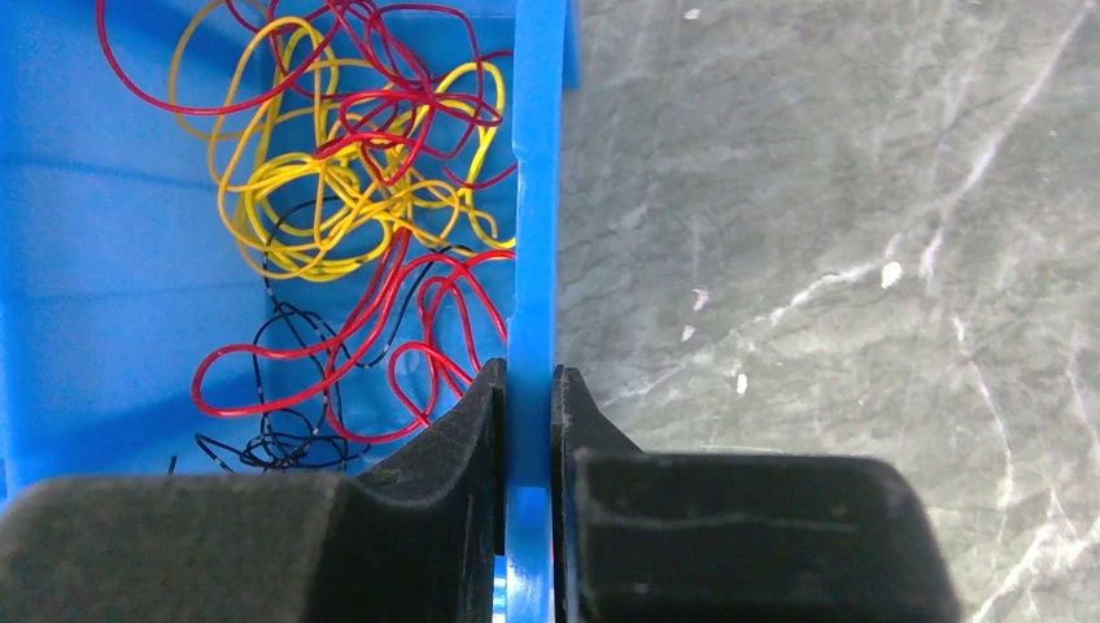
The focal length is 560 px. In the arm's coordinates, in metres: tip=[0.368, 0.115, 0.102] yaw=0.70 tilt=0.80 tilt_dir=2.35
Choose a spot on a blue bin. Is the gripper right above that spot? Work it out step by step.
Blue bin: pixel (131, 291)
Where the gripper would land: (567, 336)
Offset right in the picture ~ -0.145 m
Offset up in the picture ~ 0.022 m
Picture right, in the arm's axes = (cos(yaw), sin(yaw)) = (cos(0.70), sin(0.70)) = (0.765, 0.644)
Picture up, in the arm's axes = (-sin(yaw), cos(yaw)) = (-0.644, 0.765)
Move = offset right * picture right + offset up * picture up = -0.145 * (0.765, 0.644) + 0.022 * (-0.644, 0.765) = (-0.125, -0.077) m
Goal = tip + move = (0.368, 0.115) + (-0.125, -0.077) = (0.243, 0.038) m
Length of the move = sqrt((-0.125)**2 + (-0.077)**2) = 0.147 m
Lined up (within 0.02 m)? 0.147 >= 0.02, so no
